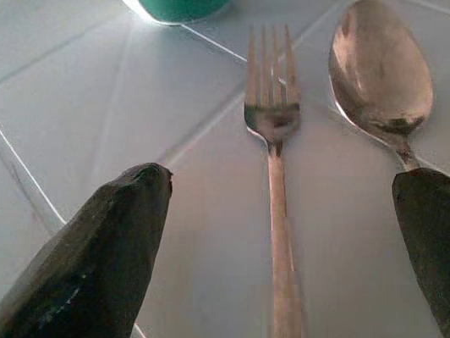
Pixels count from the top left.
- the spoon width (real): 38 millimetres
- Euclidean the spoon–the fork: 47 millimetres
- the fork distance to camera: 140 millimetres
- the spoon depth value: 133 millimetres
